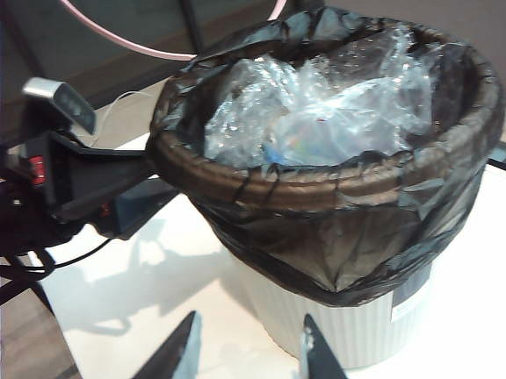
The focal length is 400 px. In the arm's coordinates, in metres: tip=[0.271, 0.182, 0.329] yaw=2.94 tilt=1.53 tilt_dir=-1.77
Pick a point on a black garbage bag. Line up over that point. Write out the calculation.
Black garbage bag: at (340, 233)
Going straight down, the gripper lands: below the picture
Offset right in the picture ~ 0.025 m
Offset up in the picture ~ 0.102 m
Picture right, in the arm's axes = (cos(yaw), sin(yaw)) = (cos(2.94), sin(2.94)) = (-0.980, 0.200)
Picture up, in the arm's axes = (-sin(yaw), cos(yaw)) = (-0.200, -0.980)
Move = offset right * picture right + offset up * picture up = 0.025 * (-0.980, 0.200) + 0.102 * (-0.200, -0.980) = (-0.045, -0.095) m
Target = tip + move = (0.271, 0.182) + (-0.045, -0.095) = (0.226, 0.087) m
Distance to move = sqrt((-0.045)**2 + (-0.095)**2) = 0.105 m
Lined up before the move (within 0.02 m)? 0.105 >= 0.02, so no
